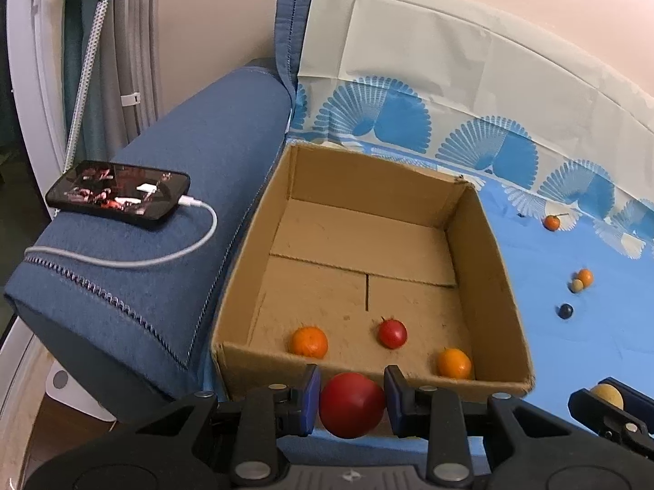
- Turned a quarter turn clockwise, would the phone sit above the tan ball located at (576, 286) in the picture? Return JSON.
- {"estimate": "yes"}
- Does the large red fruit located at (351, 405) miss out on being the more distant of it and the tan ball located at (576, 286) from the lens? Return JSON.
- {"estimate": "yes"}
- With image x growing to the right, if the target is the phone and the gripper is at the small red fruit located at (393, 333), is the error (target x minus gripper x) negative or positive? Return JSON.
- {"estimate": "negative"}
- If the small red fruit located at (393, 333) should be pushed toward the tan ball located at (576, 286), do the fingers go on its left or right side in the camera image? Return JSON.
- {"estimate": "left"}
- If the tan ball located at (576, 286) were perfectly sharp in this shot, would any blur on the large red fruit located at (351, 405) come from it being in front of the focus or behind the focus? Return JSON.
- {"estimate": "in front of the focus"}
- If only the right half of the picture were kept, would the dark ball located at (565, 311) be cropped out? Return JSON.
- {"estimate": "no"}
